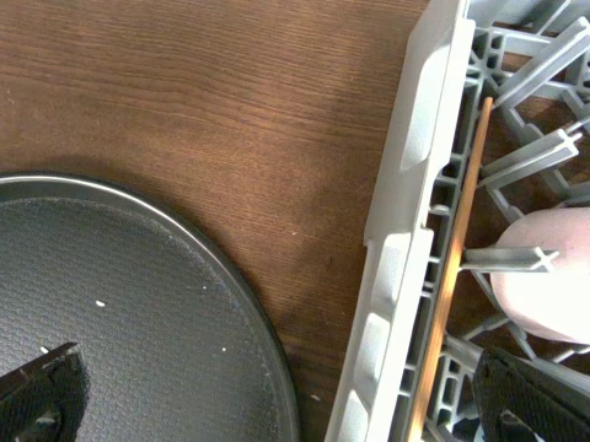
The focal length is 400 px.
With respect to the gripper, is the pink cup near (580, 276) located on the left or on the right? Right
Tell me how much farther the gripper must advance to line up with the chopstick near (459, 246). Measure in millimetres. 141 millimetres
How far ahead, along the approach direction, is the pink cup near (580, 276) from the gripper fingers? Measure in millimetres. 71 millimetres
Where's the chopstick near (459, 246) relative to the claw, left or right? Right
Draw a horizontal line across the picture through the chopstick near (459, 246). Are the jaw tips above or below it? Below
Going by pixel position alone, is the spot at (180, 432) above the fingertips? No
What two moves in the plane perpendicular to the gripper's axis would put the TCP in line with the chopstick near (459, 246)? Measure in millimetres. Right 110 millimetres, down 43 millimetres
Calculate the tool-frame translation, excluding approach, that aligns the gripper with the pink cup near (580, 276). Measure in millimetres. Right 129 millimetres, down 20 millimetres
